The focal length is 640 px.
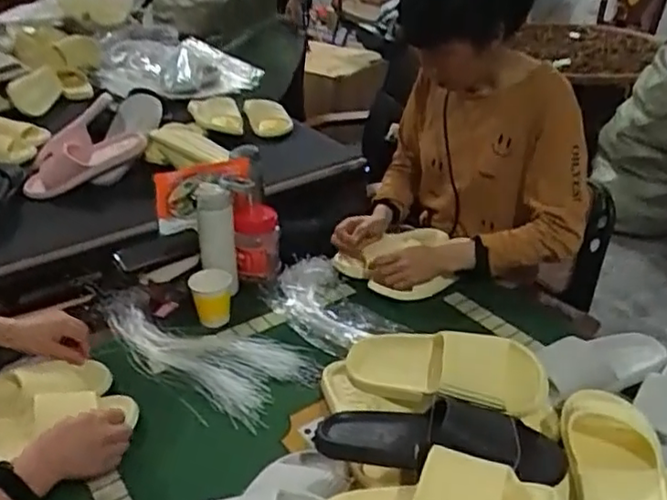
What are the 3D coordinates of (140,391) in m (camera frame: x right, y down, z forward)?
(-0.283, 0.208, 0.937)

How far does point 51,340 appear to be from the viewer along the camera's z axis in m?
0.930

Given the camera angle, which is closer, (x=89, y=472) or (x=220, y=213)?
(x=89, y=472)

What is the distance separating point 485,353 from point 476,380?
3.9 centimetres

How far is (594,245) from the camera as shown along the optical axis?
127.0 centimetres

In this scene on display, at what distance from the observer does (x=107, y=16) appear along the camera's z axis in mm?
1907

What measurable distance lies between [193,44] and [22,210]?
802mm

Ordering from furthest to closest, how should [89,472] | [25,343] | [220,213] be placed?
[220,213] → [25,343] → [89,472]

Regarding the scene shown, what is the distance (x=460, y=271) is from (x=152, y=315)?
1.766 feet

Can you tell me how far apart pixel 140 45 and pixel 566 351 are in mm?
1366

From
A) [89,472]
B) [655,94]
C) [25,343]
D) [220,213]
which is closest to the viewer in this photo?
[89,472]

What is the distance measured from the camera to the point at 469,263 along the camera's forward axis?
1133 mm

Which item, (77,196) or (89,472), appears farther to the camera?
(77,196)

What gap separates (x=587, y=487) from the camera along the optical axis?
26.37 inches

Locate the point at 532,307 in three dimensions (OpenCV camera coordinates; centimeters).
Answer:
(34.9, 10.2, 112.5)

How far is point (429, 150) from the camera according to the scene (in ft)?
3.942

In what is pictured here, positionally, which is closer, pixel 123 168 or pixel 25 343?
pixel 25 343

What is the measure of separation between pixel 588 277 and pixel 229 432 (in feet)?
2.713

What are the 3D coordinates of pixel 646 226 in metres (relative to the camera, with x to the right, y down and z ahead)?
(1.092, -0.081, 2.234)

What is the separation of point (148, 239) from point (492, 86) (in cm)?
65.5

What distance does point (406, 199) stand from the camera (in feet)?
4.244

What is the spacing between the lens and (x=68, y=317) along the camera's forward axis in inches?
37.29

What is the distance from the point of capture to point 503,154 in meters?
1.082
